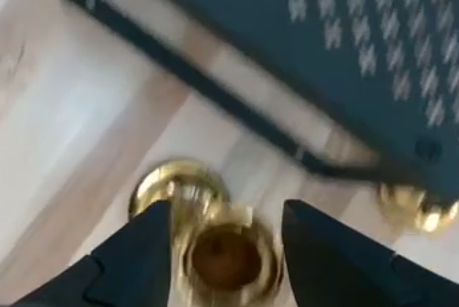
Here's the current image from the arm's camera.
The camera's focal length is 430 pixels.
How far away from the fingertips is the gold holder @ (224, 243)? Use mm. Just the number.
20
